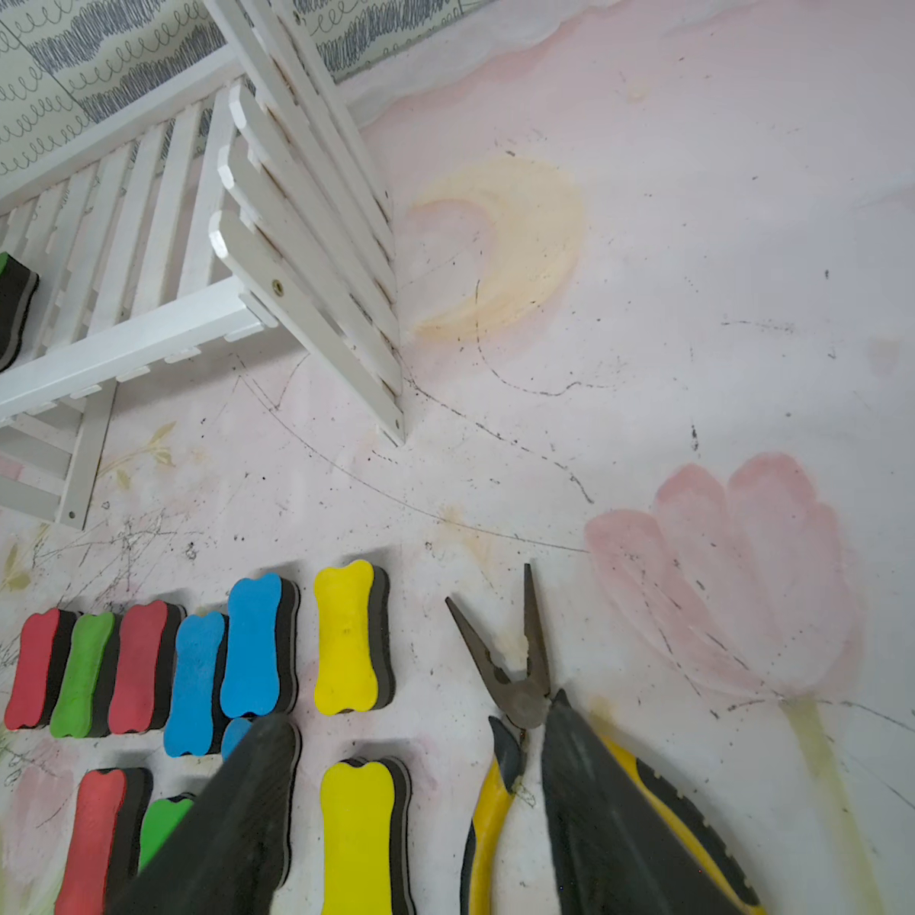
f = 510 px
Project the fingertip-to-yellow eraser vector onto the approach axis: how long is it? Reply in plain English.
The along-axis distance from the fingertips to the yellow eraser works out to 72 millimetres.

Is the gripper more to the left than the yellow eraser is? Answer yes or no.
no

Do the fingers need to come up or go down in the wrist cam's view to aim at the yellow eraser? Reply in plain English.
In the wrist camera frame, the gripper points at the yellow eraser by going down.

